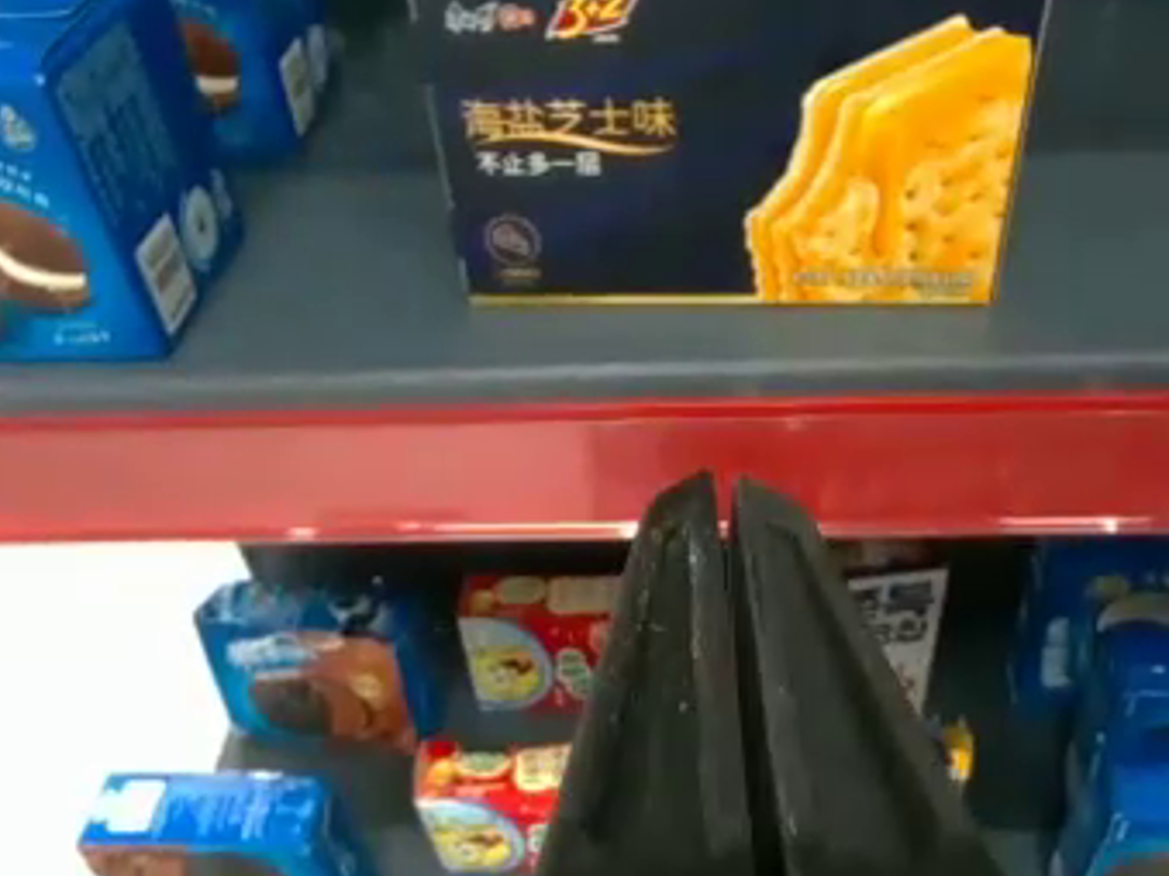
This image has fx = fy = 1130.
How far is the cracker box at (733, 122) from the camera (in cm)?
23.1
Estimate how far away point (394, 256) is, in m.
0.271
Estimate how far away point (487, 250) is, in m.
0.246
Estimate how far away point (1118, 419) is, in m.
0.231
